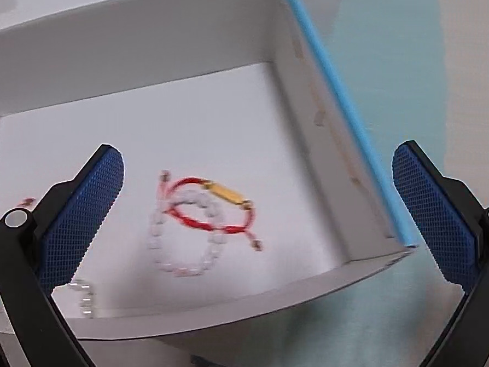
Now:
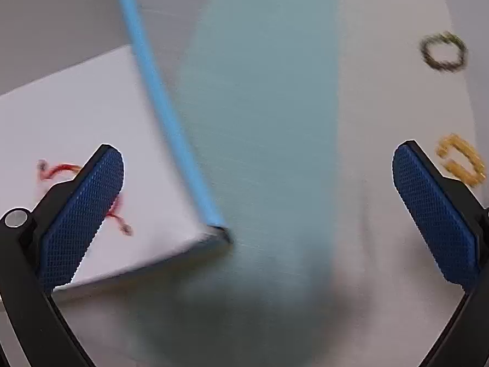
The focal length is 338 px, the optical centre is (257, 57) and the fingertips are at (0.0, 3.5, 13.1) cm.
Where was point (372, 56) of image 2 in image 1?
[470, 103]
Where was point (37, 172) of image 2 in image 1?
[159, 183]
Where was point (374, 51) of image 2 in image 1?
[471, 99]
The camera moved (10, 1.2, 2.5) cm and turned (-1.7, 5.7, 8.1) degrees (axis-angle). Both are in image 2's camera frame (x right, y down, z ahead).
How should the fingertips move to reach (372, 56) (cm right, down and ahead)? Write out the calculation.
Same point in image 1: (470, 103)
Lens distortion: too large to triangulate
Depth by eye ≈ 33.6 cm
Right of the camera ≈ 12.0 cm
Down from the camera ≈ -0.1 cm
From the fingertips = (right, down, depth) - fingertips = (12.0, -0.1, 33.6) - (0.0, 3.5, 13.1) = (12.0, -3.6, 20.5) cm
Between the fingers? no
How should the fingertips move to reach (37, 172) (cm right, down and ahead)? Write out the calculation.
Same point in image 1: (159, 183)
Lens distortion: too large to triangulate
Depth by eye ≈ 24.7 cm
Right of the camera ≈ -20.1 cm
Down from the camera ≈ 10.5 cm
From the fingertips = (right, down, depth) - fingertips = (-20.1, 10.5, 24.7) - (0.0, 3.5, 13.1) = (-20.1, 7.0, 11.6) cm
Between the fingers? no
